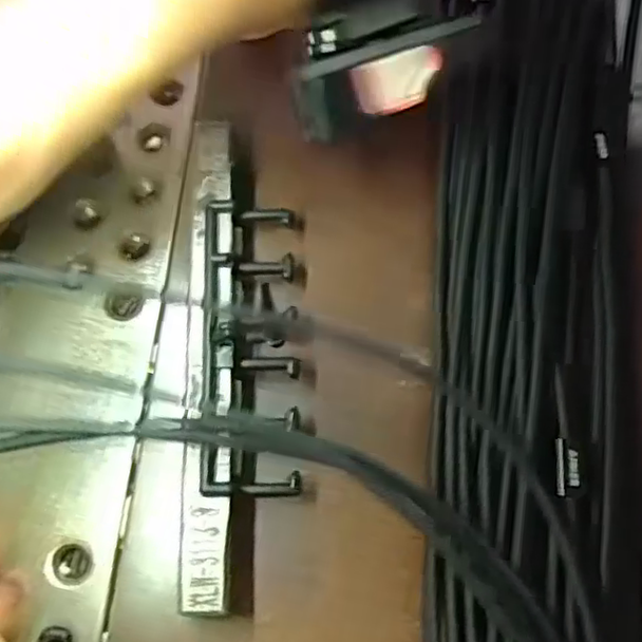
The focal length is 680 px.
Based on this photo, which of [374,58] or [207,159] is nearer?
[374,58]

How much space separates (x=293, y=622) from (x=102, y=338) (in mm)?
123

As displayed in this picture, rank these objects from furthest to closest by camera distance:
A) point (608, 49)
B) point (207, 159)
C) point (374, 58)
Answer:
point (608, 49) > point (207, 159) > point (374, 58)

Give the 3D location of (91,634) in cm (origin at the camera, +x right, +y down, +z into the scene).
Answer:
(-7.6, 10.4, 22.7)

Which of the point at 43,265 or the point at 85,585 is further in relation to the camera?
the point at 43,265

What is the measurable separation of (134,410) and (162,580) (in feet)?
0.20

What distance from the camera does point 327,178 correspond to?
27.7 centimetres

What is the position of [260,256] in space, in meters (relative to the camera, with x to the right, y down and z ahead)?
(-0.023, -0.025, 0.262)

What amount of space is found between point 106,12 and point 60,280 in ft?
0.35

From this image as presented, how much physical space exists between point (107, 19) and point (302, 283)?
0.362 feet

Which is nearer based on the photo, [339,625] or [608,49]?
[339,625]

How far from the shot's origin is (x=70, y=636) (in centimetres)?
22.7

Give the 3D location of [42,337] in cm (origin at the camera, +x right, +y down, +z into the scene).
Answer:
(-10.6, 0.6, 25.9)

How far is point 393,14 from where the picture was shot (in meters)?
0.23

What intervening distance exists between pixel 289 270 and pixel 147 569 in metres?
0.12

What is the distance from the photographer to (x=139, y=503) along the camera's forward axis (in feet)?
0.79

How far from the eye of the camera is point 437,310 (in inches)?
10.25

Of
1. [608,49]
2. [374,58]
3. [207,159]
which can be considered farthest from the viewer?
[608,49]

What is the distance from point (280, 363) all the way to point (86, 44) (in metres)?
0.12

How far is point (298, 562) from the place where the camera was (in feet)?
0.75

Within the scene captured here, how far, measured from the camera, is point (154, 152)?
0.941 ft

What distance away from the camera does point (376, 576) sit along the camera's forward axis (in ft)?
0.75

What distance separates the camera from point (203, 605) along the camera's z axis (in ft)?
0.70
